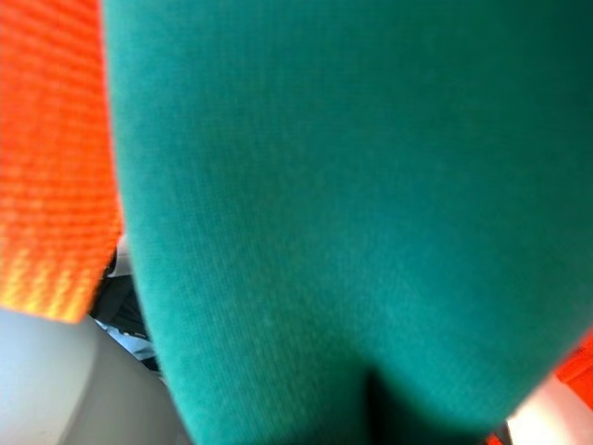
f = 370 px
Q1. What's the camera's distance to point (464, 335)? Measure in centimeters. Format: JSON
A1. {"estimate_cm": 5.7}

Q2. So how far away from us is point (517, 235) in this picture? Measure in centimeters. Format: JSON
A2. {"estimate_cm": 5.4}

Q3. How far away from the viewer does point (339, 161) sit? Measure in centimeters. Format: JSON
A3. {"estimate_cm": 5.4}

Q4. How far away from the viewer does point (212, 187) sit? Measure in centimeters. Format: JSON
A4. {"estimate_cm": 5.4}

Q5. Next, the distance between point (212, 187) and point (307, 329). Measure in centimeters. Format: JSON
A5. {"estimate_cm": 2.6}

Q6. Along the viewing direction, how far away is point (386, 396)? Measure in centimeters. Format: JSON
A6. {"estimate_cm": 6.4}

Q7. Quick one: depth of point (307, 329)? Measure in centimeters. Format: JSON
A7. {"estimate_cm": 5.7}

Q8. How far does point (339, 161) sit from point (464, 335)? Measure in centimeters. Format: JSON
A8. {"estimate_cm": 3.4}

